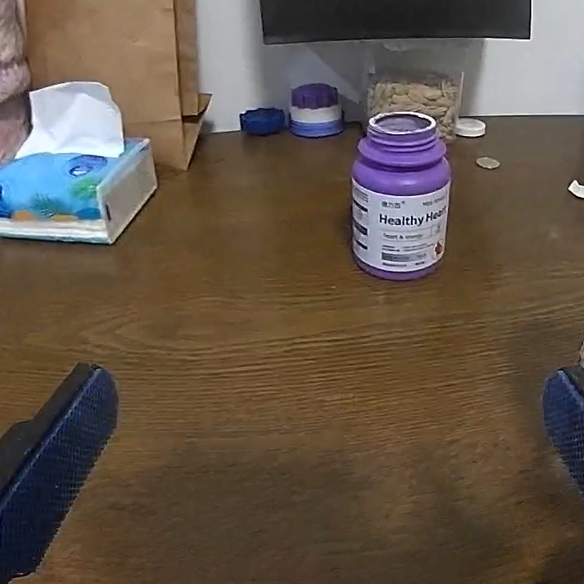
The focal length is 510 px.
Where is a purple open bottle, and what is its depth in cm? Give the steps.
Location: (399, 208)
Endpoints: (400, 111), (400, 280)
Apparent span = 280 - 111 = 169 px
Physical span ≈ 11.0 cm
Distance from the camera = focal length * physical span / apparent span = 510 * 11.0 / 169 = 33.2 cm
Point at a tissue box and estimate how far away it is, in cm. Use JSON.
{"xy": [68, 196], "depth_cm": 35.9}
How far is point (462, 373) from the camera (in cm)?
25.9
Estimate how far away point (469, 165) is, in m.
0.490
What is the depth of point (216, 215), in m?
0.418
